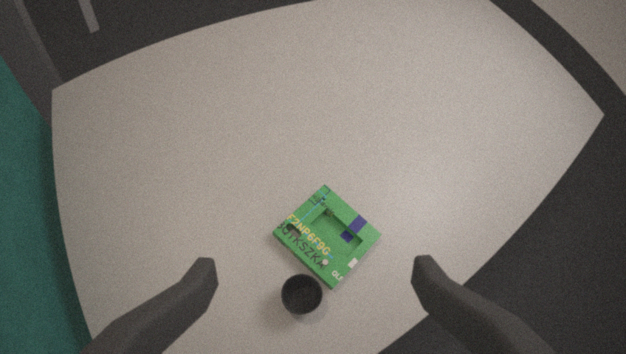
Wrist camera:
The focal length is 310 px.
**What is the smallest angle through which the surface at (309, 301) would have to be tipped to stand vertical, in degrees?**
90

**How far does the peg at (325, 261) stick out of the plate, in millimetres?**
6

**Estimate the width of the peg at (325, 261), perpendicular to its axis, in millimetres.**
9

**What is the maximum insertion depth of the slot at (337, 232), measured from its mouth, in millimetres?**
14

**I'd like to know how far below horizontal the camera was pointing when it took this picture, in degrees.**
60

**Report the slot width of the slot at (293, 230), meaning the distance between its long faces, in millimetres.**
14

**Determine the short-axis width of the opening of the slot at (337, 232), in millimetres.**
40

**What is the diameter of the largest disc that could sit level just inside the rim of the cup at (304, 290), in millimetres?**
55

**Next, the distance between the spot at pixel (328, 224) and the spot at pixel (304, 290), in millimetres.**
117

